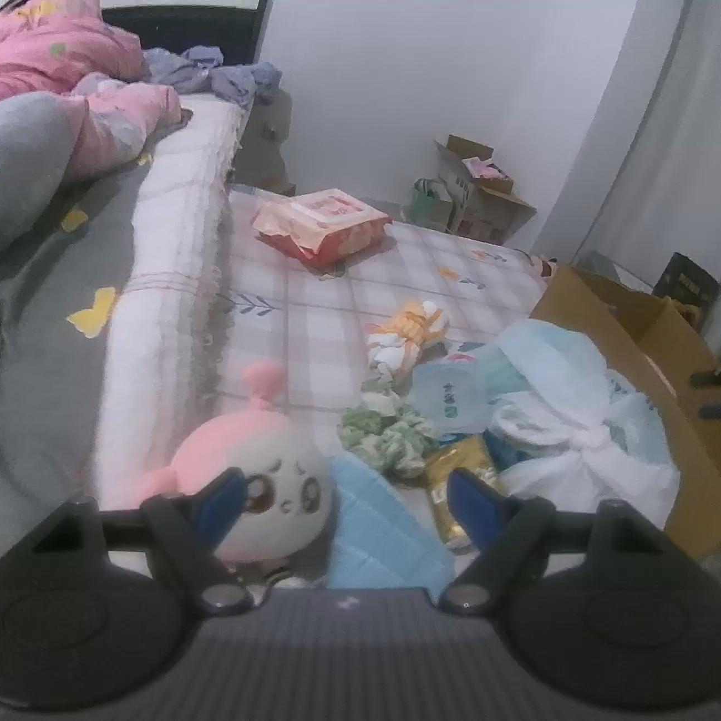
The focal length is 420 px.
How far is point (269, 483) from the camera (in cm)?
19.8
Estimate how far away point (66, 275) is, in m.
0.319
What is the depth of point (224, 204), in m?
0.490
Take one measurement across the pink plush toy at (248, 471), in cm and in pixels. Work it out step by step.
Actual size ≈ 8.8 cm
Opposite edges: (199, 426), (317, 535)
Apparent size = √((317 − 199)² + (535 − 426)²) = 161 px
